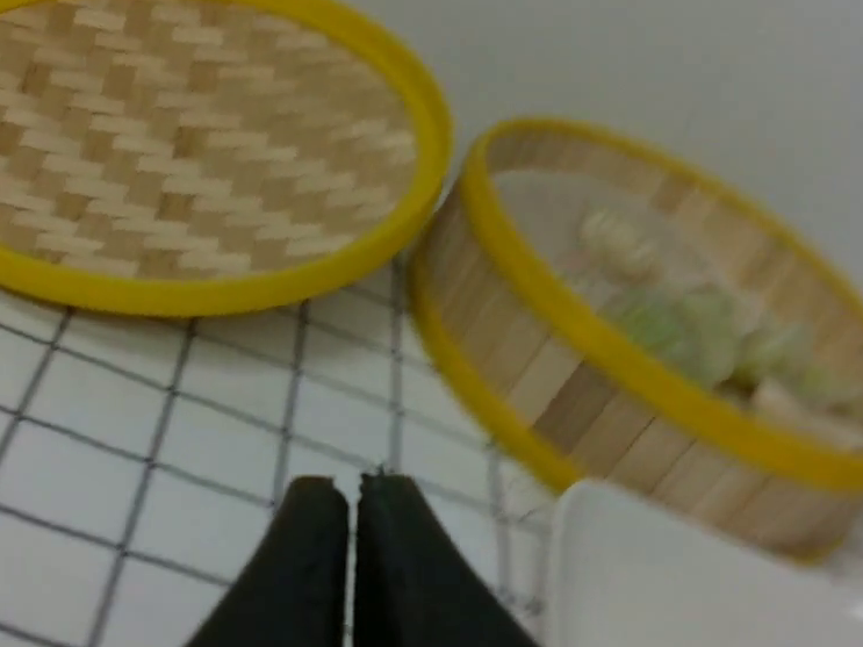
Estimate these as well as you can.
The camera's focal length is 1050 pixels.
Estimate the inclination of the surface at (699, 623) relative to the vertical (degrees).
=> 79
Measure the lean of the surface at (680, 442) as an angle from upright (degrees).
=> 2
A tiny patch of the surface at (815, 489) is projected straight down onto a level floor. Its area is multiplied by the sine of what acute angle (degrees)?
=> 3
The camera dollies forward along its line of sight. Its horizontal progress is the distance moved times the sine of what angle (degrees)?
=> 62
